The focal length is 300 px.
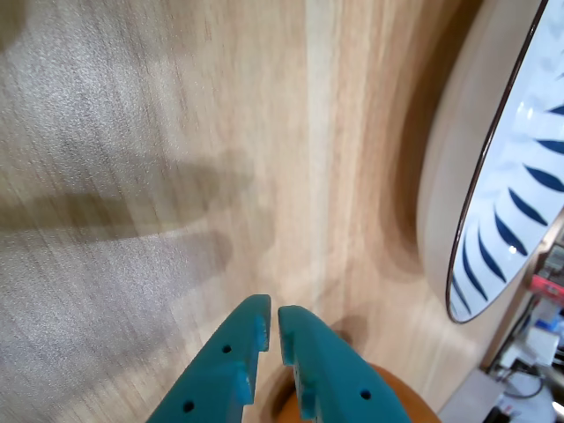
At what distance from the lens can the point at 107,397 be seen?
134mm

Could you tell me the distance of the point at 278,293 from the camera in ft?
0.570

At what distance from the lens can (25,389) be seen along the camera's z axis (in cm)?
11.2

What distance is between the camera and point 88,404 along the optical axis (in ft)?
0.427

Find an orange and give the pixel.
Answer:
(414, 403)

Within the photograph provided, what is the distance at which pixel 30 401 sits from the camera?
0.115 m
